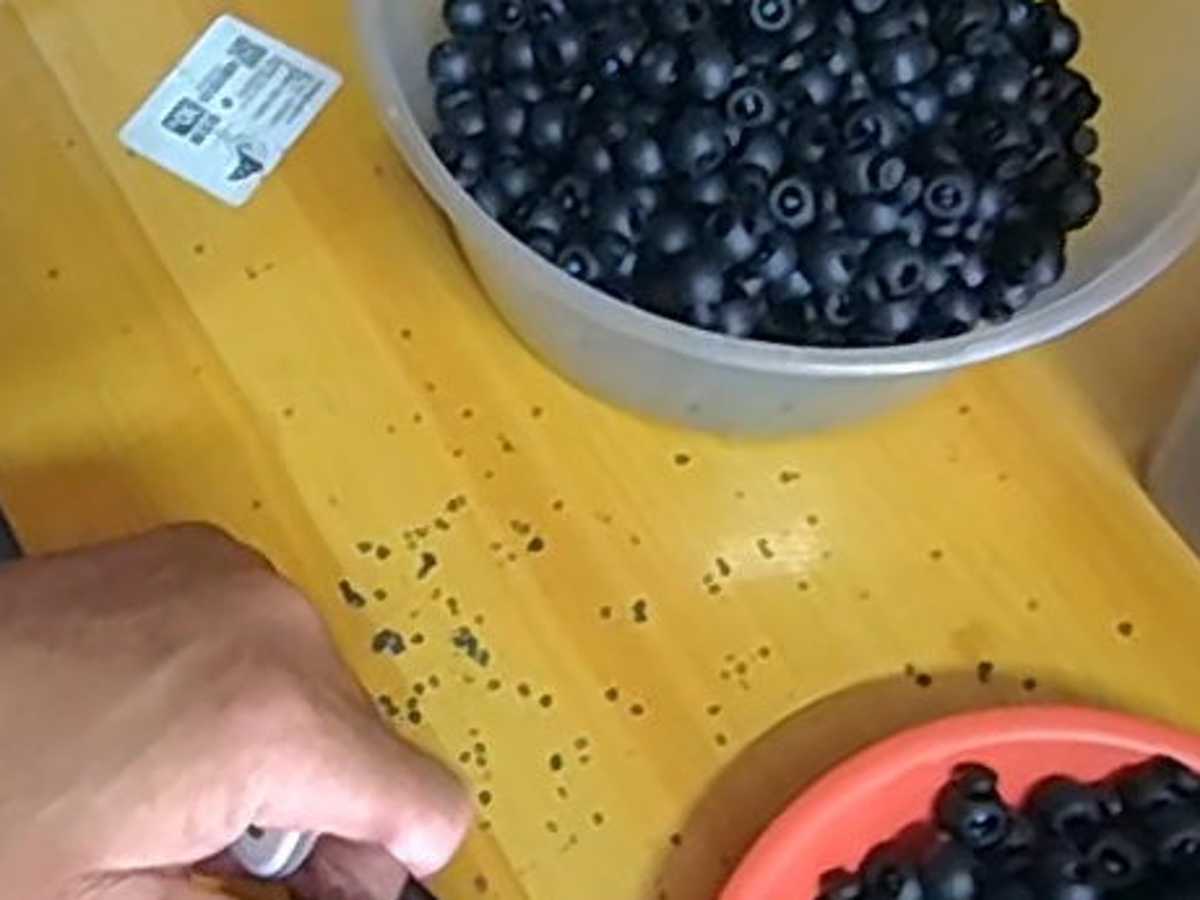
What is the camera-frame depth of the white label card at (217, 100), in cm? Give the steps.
Edge pixels: (285, 43), (174, 177)
Physical size across the view ~ 5.7 cm
Size in the image = sqrt((285 - 174)**2 + (177 - 43)**2) = 174 px
Focal length ~ 1490 px
Depth = focal length * physical size / size in the image = 1490 * 5.7 / 174 = 48.8 cm
